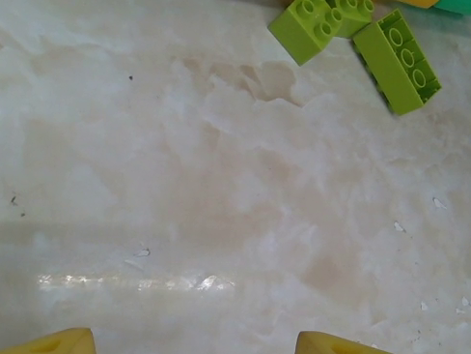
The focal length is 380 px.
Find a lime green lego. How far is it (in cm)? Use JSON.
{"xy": [386, 44], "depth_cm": 24.5}
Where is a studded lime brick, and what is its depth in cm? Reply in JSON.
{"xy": [356, 8], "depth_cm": 24.2}
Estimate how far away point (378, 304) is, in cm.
23.1
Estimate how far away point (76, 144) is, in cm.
16.6
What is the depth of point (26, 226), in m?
0.15
